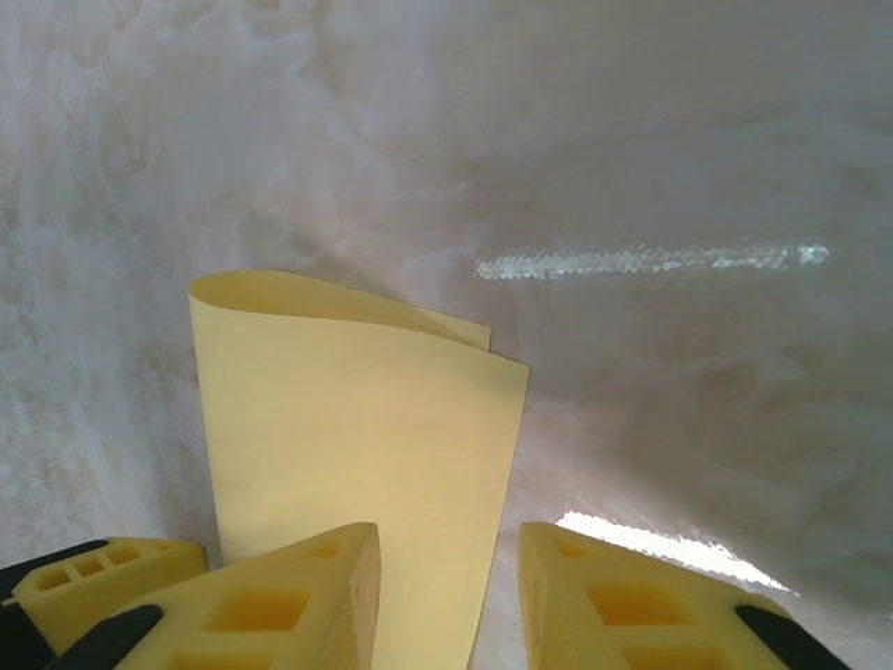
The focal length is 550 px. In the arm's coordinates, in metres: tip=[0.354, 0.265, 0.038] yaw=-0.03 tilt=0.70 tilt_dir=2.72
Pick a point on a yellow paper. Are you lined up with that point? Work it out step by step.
Yellow paper: pixel (398, 377)
Going straight down, the gripper lands at: (533, 486)
Gap right in the picture ≈ -0.033 m
Gap up in the picture ≈ 0.020 m
Picture right, in the arm's axes = (cos(yaw), sin(yaw)) = (cos(-0.03), sin(-0.03)) = (1.000, -0.030)
Picture up, in the arm's axes = (-sin(yaw), cos(yaw)) = (0.030, 1.000)
Move = gap right × picture right + gap up × picture up = -0.033 × (1.000, -0.030) + 0.020 × (0.030, 1.000) = (-0.032, 0.021) m
New position = tip + move = (0.354, 0.265) + (-0.032, 0.021) = (0.322, 0.286) m
Length of the move = √((-0.032)² + 0.021²) = 0.038 m
Lined up (within 0.02 m)? 0.038 ≥ 0.02, so no
